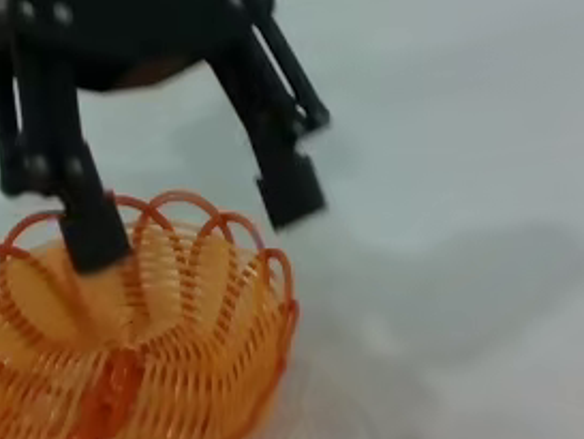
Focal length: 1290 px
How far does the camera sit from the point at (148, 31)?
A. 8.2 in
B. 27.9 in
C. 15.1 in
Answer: C.
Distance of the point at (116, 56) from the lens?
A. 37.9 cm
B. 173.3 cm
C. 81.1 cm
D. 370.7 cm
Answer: A.
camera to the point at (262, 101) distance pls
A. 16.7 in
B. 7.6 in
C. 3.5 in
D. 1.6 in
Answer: A.
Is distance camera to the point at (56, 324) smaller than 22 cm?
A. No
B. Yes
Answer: A.
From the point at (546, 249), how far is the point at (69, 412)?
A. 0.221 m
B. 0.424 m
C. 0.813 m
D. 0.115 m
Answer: A.
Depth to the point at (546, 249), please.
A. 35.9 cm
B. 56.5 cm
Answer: B.
